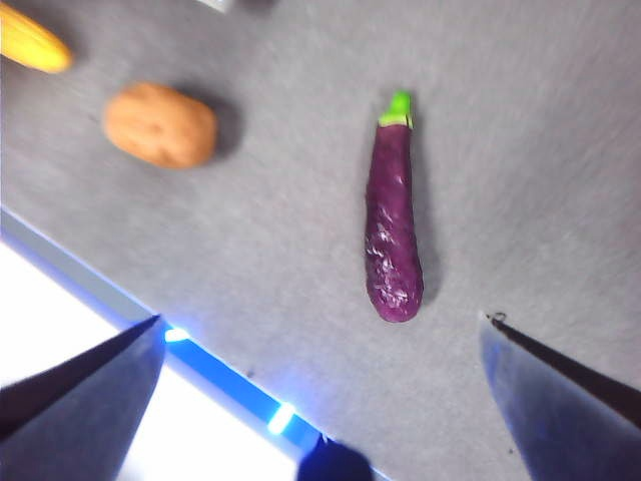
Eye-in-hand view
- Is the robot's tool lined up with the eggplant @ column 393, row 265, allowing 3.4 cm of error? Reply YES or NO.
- NO
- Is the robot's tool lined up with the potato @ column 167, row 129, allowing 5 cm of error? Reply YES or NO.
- NO
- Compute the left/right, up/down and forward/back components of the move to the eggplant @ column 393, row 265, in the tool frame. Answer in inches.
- 1.8 in right, 2.3 in down and 6.8 in forward
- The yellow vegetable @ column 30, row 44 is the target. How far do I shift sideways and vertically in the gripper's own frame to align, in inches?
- 9.9 in left and 3.5 in up
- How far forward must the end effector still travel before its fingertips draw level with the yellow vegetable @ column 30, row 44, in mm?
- about 303 mm
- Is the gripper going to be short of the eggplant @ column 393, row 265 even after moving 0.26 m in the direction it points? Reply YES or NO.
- NO
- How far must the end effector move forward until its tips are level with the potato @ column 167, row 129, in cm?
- about 22.4 cm
